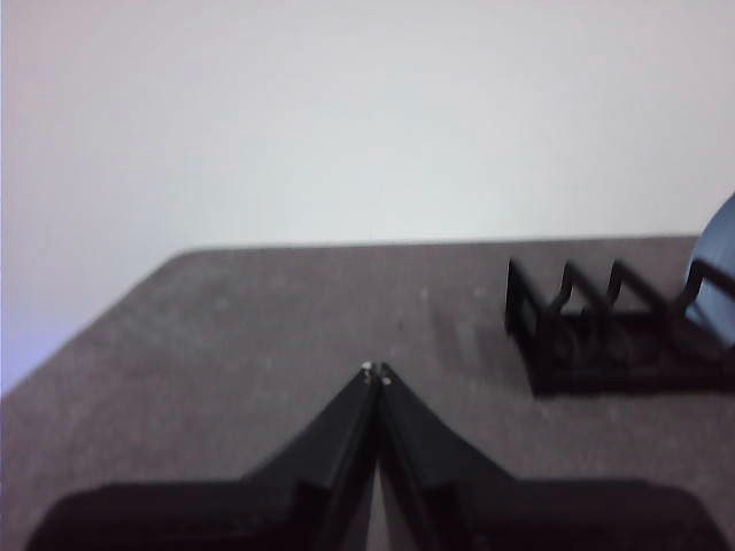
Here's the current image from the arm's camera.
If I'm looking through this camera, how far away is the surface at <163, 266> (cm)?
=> 74.2
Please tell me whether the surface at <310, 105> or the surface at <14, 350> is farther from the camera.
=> surface at <14, 350>
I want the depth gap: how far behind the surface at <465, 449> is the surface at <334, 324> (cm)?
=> 46.0
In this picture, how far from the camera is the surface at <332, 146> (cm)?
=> 73.5
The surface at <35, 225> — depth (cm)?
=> 76.9
